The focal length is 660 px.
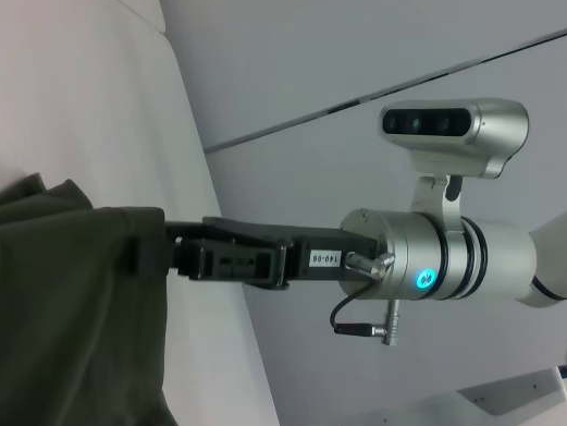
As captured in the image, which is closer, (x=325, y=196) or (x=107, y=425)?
(x=107, y=425)

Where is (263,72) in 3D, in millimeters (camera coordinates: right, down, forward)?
(-24, -175, 827)

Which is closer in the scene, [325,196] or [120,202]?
[120,202]

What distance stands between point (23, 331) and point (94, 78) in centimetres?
29.4

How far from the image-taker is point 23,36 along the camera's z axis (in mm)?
467

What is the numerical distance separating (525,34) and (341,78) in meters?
0.213

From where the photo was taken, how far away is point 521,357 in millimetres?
783

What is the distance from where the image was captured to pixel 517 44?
763 millimetres

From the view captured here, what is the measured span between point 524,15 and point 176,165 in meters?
0.427

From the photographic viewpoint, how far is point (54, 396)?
331mm

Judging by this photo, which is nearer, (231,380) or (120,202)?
(120,202)

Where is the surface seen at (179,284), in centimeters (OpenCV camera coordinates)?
(-9.6, 6.6, 60.8)

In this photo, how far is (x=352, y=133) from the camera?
31.74 inches

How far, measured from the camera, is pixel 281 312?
83.0cm

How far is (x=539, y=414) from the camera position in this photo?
194.1cm

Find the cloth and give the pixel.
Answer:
(44, 336)

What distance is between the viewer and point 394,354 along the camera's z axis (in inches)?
31.76

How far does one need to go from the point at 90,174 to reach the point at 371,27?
433 mm
